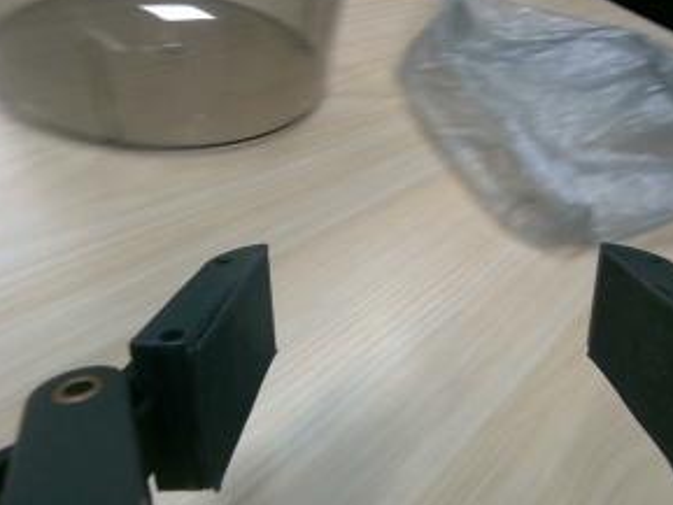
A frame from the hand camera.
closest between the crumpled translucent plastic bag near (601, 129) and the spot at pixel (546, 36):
The crumpled translucent plastic bag near (601, 129)
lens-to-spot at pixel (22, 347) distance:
135 millimetres
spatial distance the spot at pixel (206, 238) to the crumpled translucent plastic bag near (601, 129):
211 millimetres
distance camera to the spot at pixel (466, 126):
237 millimetres
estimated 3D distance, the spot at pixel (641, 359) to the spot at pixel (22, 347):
141 millimetres
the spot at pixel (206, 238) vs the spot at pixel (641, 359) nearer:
The spot at pixel (641, 359)
